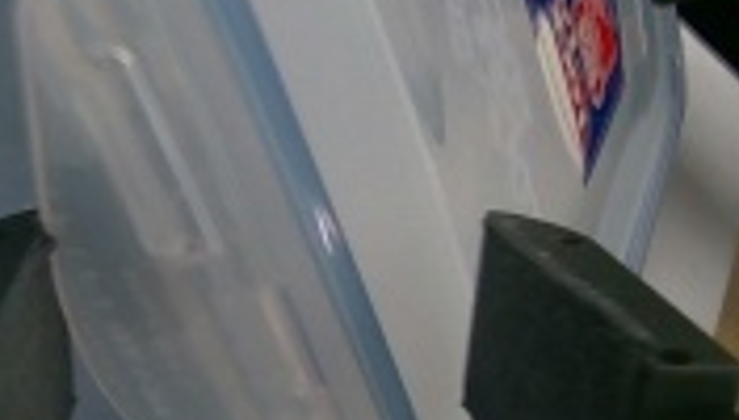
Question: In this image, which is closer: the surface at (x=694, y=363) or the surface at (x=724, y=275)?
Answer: The surface at (x=694, y=363)

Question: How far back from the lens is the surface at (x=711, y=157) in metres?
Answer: 0.393 m

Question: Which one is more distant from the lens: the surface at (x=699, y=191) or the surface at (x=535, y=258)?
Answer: The surface at (x=699, y=191)

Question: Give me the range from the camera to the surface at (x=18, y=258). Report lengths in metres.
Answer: 0.093 m

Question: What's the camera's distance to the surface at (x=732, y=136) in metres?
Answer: 0.419 m

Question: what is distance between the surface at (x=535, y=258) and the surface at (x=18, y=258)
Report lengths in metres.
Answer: 0.055 m

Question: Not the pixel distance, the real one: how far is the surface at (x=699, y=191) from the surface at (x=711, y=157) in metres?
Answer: 0.032 m

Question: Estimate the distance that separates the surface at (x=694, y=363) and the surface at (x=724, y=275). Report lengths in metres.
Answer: 0.279 m

